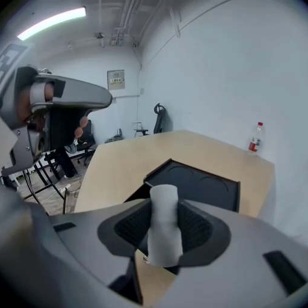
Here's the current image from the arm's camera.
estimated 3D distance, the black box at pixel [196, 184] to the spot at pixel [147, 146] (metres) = 0.5
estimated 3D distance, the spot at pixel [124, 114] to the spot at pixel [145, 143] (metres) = 2.2
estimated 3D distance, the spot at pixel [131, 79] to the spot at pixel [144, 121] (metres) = 1.3
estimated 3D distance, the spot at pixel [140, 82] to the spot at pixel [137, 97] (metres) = 0.4
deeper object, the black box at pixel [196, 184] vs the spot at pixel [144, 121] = spot at pixel [144, 121]
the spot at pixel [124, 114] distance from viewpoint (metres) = 2.5
